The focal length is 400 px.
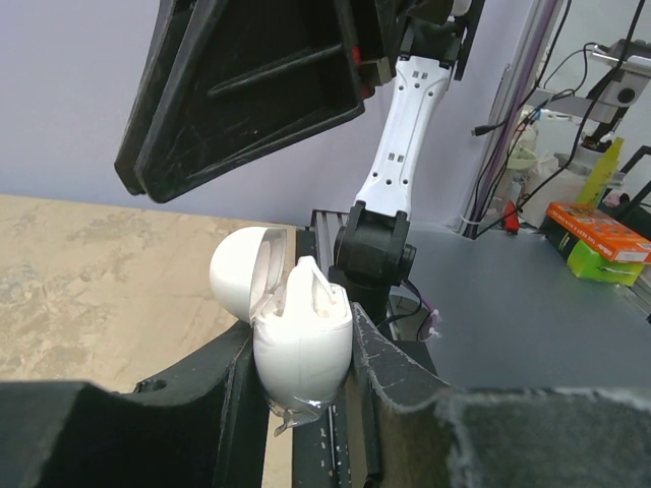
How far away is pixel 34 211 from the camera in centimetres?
61.9

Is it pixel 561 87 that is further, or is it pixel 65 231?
pixel 561 87

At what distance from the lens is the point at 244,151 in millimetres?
137

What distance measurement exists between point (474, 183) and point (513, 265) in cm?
16.6

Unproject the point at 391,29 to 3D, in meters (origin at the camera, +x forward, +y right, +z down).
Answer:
(0.144, 0.022, -0.080)

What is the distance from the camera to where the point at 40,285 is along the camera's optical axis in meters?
0.481

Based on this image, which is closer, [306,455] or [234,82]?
[234,82]

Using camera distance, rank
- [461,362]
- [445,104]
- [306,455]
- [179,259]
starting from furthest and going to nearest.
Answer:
1. [445,104]
2. [179,259]
3. [461,362]
4. [306,455]

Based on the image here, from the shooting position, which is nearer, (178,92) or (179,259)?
(178,92)

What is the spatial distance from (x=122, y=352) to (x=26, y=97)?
48.2 centimetres

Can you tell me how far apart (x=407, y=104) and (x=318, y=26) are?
1.108ft

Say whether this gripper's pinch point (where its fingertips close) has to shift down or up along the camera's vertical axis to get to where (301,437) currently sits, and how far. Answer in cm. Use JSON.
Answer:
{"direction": "down", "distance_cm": 15.3}

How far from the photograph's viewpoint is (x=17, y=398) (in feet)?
0.109

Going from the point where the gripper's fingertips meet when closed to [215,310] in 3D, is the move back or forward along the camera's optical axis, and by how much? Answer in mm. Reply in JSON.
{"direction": "forward", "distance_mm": 345}

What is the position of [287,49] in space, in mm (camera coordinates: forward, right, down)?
(138, -16, -69)

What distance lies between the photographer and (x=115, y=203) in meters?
0.720

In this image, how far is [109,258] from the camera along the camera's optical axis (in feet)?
1.801

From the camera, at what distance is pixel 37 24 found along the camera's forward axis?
574 millimetres

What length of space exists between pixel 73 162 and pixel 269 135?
690mm

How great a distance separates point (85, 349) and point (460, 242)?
24.05 inches

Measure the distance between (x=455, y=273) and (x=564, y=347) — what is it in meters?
0.185

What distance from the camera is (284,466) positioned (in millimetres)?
341

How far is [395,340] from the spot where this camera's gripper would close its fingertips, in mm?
363

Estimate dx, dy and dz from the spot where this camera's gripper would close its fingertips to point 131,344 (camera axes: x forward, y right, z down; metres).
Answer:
(0.279, -0.209, 0.081)

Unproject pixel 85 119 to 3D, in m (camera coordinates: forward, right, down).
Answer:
(0.644, -0.404, -0.210)

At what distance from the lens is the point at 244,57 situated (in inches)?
5.07

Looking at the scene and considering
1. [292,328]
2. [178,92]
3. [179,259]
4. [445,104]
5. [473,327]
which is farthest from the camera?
[445,104]
